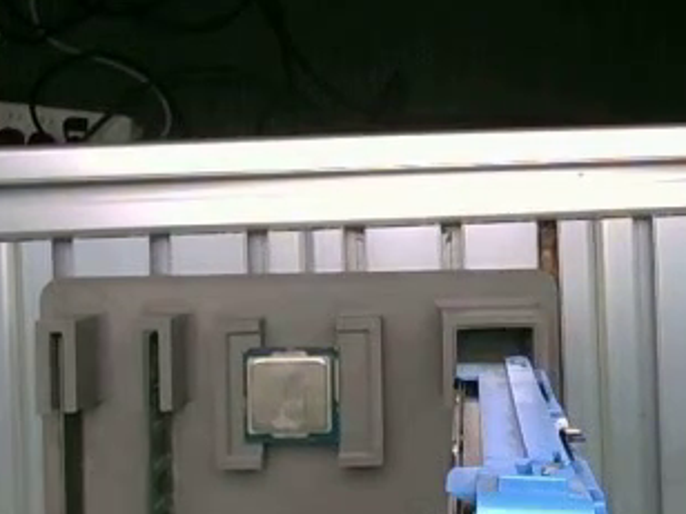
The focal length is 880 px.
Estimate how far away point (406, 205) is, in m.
0.364
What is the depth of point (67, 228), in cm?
35.9
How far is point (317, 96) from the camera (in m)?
1.197
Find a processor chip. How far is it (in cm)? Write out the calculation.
Location: (288, 383)
Endpoints: (291, 350), (291, 441)
Size in pixels = 441 − 350 = 91 px
True size ≈ 3.6 cm
Distance = focal length × true size ÷ size in pixels = 880 × 3.6 ÷ 91 = 34.8 cm
